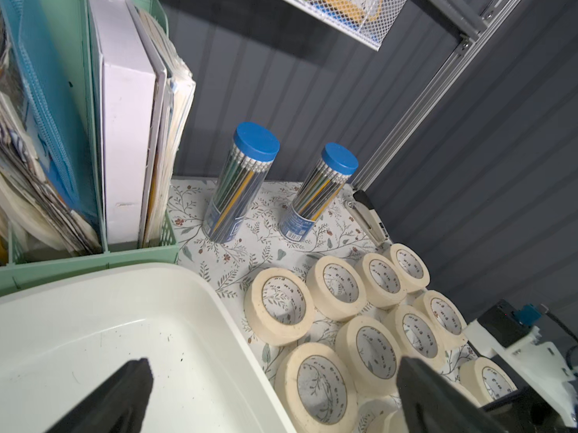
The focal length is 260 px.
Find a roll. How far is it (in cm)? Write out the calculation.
Pixel: (280, 308)
Opposite edges: (246, 316), (311, 294)
Size in the image = √((311 − 246)² + (316 − 294)²) = 69 px
True size ≈ 11.8 cm
Depth = focal length × true size ÷ size in the image = 260 × 11.8 ÷ 69 = 44.5 cm
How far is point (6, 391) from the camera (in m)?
0.26
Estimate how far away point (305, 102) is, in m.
0.57
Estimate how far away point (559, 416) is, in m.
0.23
